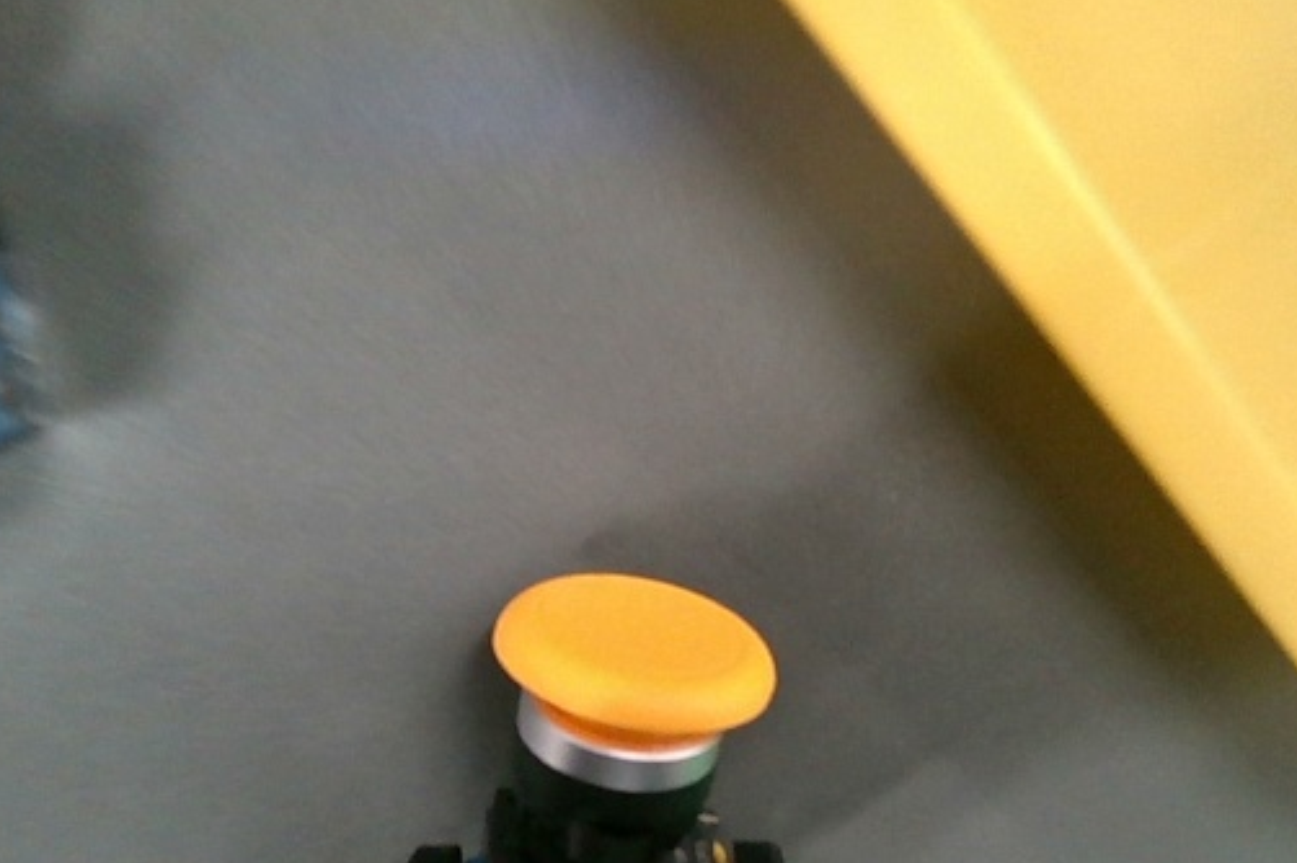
Q: Jaw opening for the yellow button at column 642, row 662?
A: Something like 37 millimeters.
Q: distance camera the yellow button at column 642, row 662
A: It's roughly 130 millimeters from the lens.
Q: How far off is the yellow tray at column 1192, row 143 from whoever took this picture?
A: Close to 154 millimeters.
